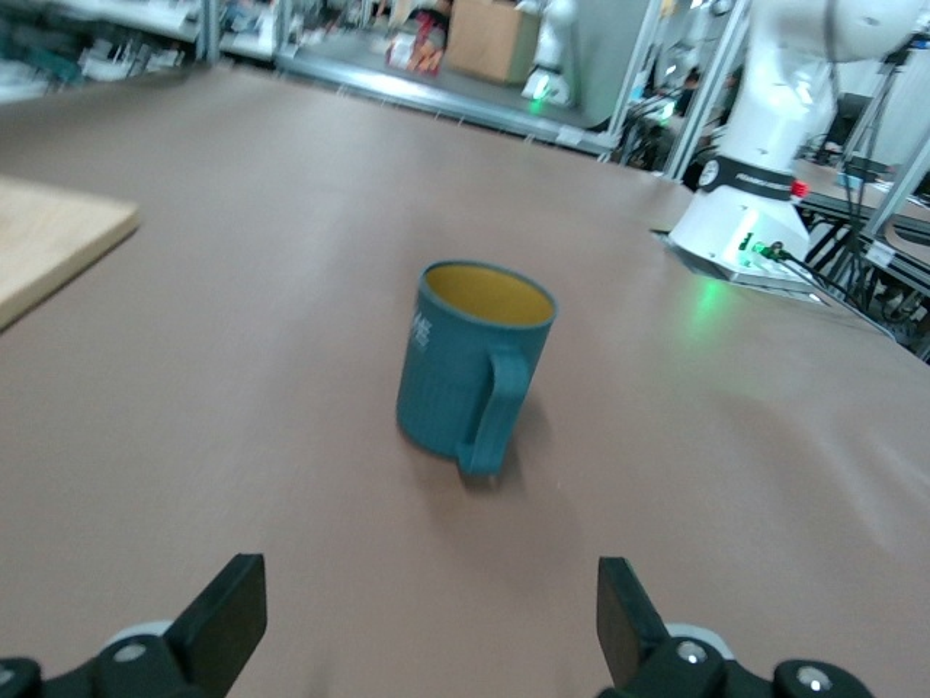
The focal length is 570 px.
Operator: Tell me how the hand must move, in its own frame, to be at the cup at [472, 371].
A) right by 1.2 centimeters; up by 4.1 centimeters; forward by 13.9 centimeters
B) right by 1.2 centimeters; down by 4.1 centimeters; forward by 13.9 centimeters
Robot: A
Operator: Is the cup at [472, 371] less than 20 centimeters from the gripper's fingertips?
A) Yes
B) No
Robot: A
